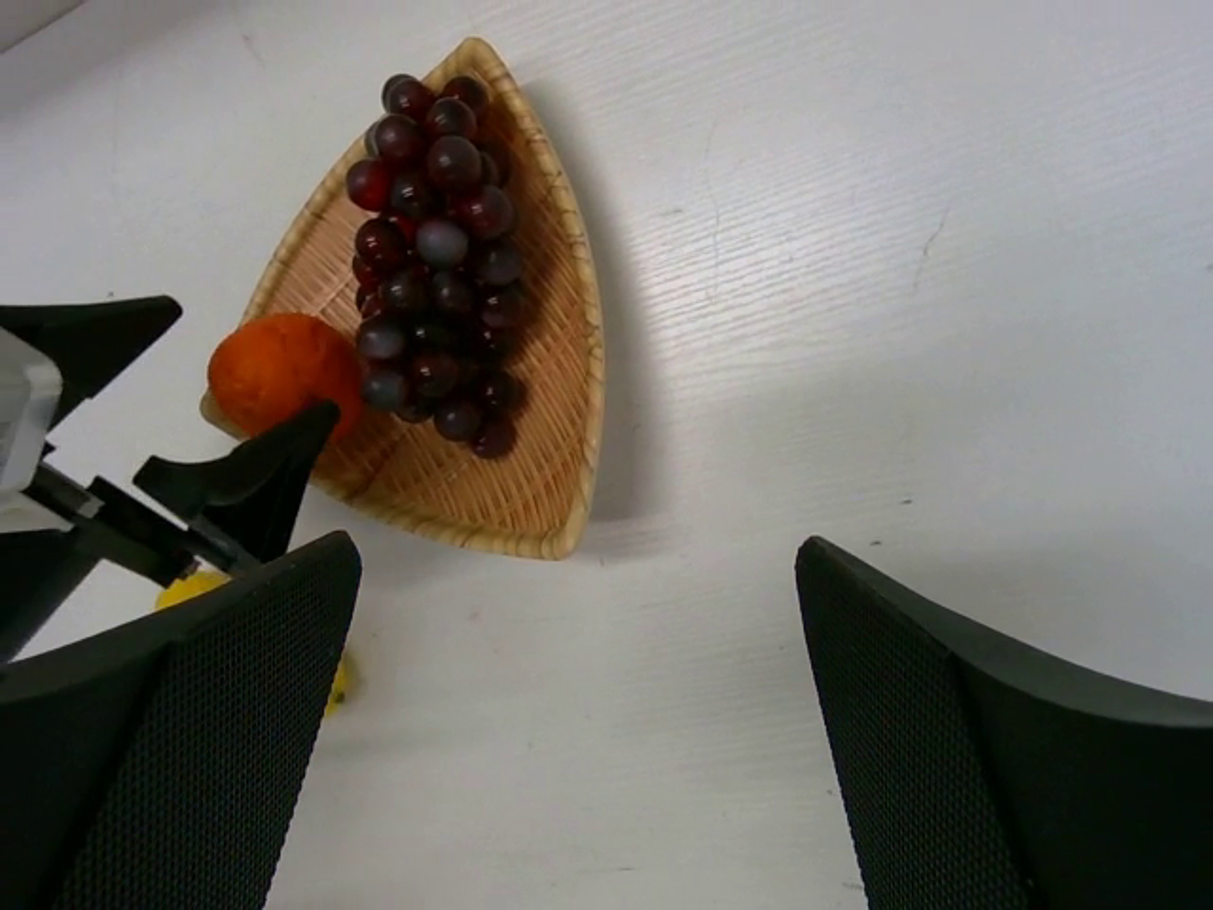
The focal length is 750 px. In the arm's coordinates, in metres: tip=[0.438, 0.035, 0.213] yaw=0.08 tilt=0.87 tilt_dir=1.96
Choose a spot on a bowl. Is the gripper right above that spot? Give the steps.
Bowl: at (569, 380)
Going straight down, the gripper lands at: (740, 473)
Gap right in the image ≈ -0.071 m
Gap up in the image ≈ 0.041 m
Image right, in the arm's axes = (cos(yaw), sin(yaw)) = (cos(0.08), sin(0.08)) = (0.997, 0.080)
Image up, in the arm's axes = (-sin(yaw), cos(yaw)) = (-0.080, 0.997)
Move = gap right * image right + gap up * image up = -0.071 * (0.997, 0.080) + 0.041 * (-0.080, 0.997) = (-0.074, 0.035) m
Goal = tip + move = (0.438, 0.035) + (-0.074, 0.035) = (0.364, 0.070) m
Length of the move = sqrt((-0.074)^2 + 0.035^2) = 0.082 m
Lined up (within 0.02 m)? 0.082 >= 0.02, so no
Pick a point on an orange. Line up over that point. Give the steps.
Orange: at (275, 370)
Going straight down, the gripper lands at: (740, 473)
Gap right in the image ≈ -0.189 m
Gap up in the image ≈ 0.043 m
Image right, in the arm's axes = (cos(yaw), sin(yaw)) = (cos(0.08), sin(0.08)) = (0.997, 0.080)
Image up, in the arm's axes = (-sin(yaw), cos(yaw)) = (-0.080, 0.997)
Move = gap right * image right + gap up * image up = -0.189 * (0.997, 0.080) + 0.043 * (-0.080, 0.997) = (-0.192, 0.028) m
Goal = tip + move = (0.438, 0.035) + (-0.192, 0.028) = (0.246, 0.063) m
Length of the move = sqrt((-0.192)^2 + 0.028^2) = 0.194 m
Lined up before moving (within 0.02 m)? 0.194 >= 0.02, so no
